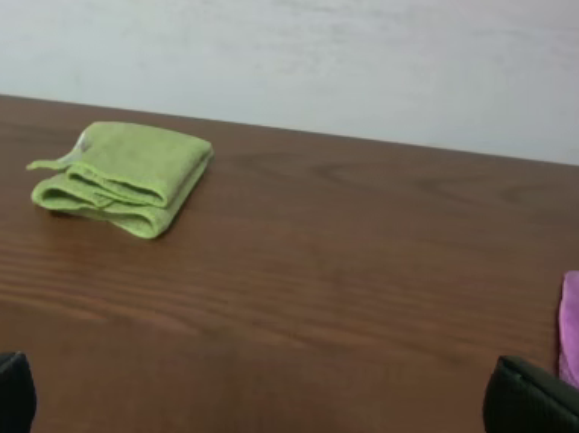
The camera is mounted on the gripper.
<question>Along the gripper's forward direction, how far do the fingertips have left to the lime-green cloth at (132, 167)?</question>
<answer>32.1 centimeters.</answer>
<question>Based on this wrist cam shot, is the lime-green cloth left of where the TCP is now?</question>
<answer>Yes.</answer>
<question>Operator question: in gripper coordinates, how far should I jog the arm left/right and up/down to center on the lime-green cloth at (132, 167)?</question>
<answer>Left 10.6 centimeters / down 8.5 centimeters.</answer>
